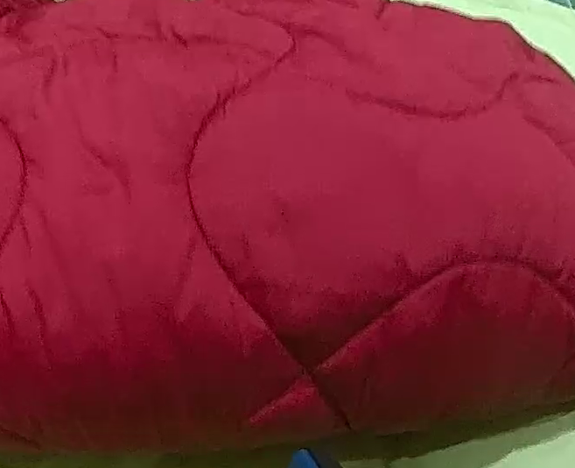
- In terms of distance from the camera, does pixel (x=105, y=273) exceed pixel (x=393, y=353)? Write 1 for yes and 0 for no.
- 0
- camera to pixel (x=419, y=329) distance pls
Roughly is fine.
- 0.18 m
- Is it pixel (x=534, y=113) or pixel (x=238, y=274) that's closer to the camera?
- Pixel (x=238, y=274)
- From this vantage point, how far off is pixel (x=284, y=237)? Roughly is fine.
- 0.18 m
